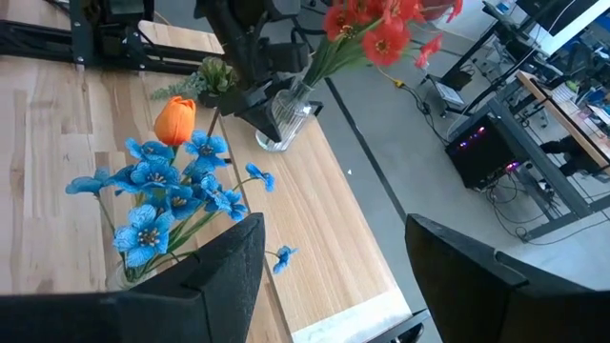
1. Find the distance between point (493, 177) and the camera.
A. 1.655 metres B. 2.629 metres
B
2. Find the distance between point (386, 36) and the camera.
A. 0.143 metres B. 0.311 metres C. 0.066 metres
B
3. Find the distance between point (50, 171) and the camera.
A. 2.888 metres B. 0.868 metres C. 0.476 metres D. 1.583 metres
C
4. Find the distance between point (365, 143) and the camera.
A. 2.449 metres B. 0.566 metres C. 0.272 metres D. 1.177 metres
A
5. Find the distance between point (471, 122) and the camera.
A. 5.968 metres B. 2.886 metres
B
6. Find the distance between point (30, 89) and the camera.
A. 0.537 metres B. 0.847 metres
A
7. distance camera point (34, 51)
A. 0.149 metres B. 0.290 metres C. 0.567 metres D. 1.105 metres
C
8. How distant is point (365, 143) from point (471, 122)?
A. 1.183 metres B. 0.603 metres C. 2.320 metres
A
